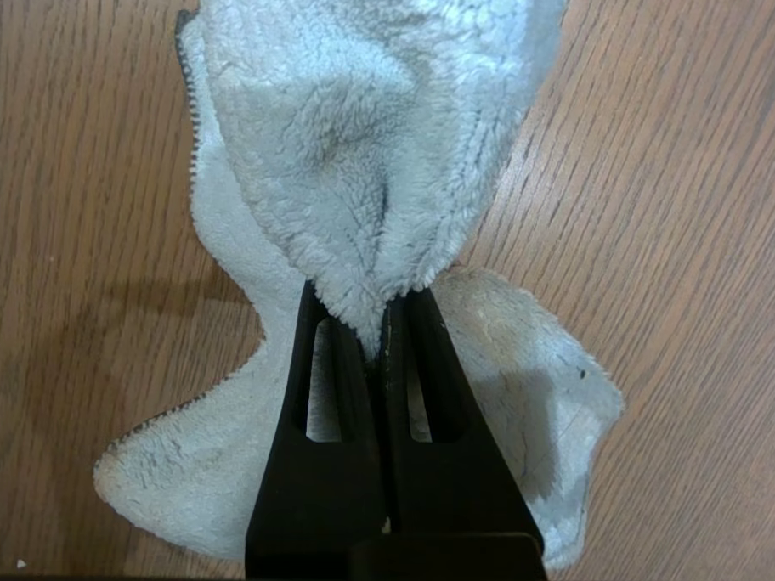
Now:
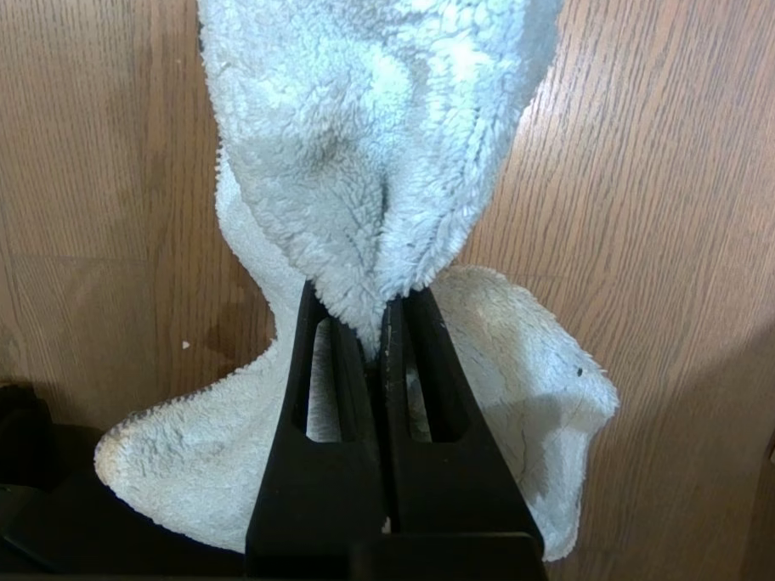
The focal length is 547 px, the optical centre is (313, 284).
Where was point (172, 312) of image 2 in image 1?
[11, 527]
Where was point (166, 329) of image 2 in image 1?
[2, 544]
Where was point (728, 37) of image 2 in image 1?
[727, 363]
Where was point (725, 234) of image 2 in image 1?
[681, 553]
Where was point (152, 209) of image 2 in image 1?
out of view
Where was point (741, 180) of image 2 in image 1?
[710, 506]
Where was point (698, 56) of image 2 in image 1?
[689, 374]
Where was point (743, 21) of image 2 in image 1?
[747, 351]
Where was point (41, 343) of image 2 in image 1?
out of view
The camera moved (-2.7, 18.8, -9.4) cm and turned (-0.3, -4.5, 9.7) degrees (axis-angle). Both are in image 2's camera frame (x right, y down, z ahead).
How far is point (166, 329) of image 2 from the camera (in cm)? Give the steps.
Same point in image 1: (2, 544)
Lens distortion: small
Without the rotation = (2, 544) rotated by (0.3, 4.5, -9.7) degrees = (102, 574)
Parallax in y = 574 − 329 = 245 px
Pixels from centre = 574 − 284 = 290 px
Depth = (focal length × move down − pixels from centre × move ahead) / parallax = (547 × 18.8 − 290 × (-9.4)) / 245 = (10283.6 − (-2726)) / 245 = 13009.6 / 245 = 53.1 cm
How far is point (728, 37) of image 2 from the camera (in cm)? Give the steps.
Same point in image 1: (727, 363)
Lens distortion: too large to triangulate
Estimated depth ≈ 40.6 cm
